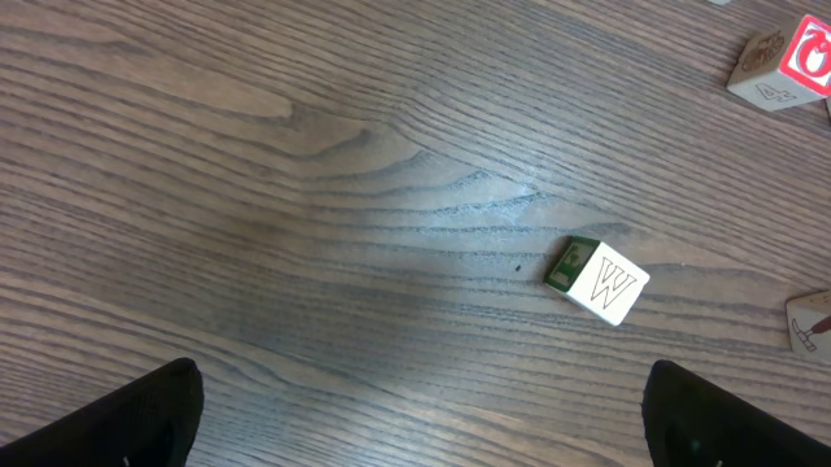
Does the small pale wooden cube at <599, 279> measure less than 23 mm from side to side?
no
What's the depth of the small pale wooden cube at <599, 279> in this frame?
about 19.5 cm
